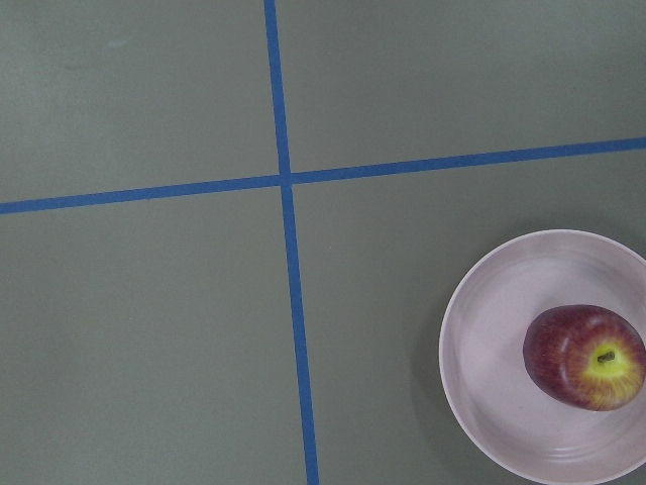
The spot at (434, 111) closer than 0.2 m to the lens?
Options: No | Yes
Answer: No
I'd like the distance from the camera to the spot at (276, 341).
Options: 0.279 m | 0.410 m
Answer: 0.410 m
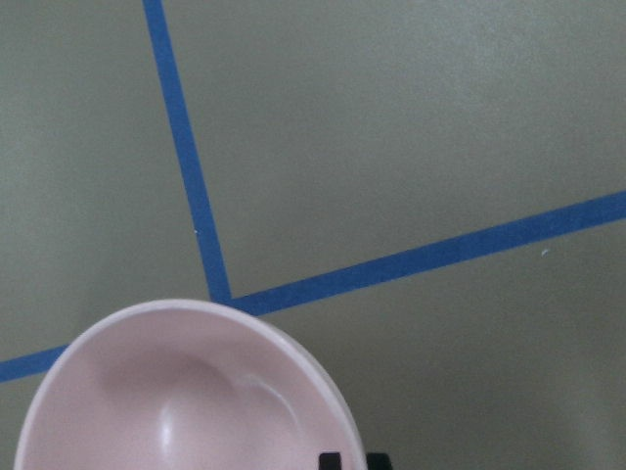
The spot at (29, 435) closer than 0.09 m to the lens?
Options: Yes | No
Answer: No
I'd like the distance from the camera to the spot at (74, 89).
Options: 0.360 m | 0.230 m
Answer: 0.230 m
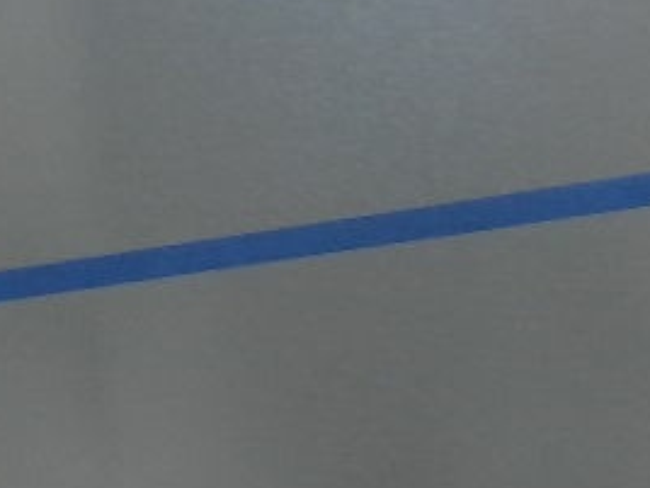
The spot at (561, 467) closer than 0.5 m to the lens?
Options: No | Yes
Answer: Yes
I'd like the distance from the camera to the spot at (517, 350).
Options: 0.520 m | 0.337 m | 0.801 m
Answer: 0.337 m
